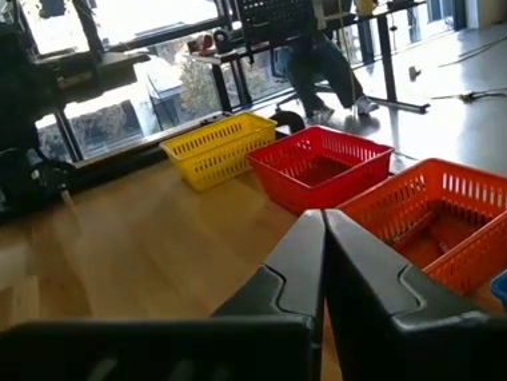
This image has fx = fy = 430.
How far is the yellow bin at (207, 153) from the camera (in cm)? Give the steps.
Real size: about 14.5 cm
Edges: (178, 168), (274, 130)
Apparent size = sqrt((274 - 178)^2 + (168 - 130)^2) = 103 px
Distance from the camera = focal length * real size / apparent size = 430 * 14.5 / 103 = 60.5 cm
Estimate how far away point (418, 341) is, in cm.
4.8
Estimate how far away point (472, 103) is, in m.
3.121
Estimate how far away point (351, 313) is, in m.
0.077
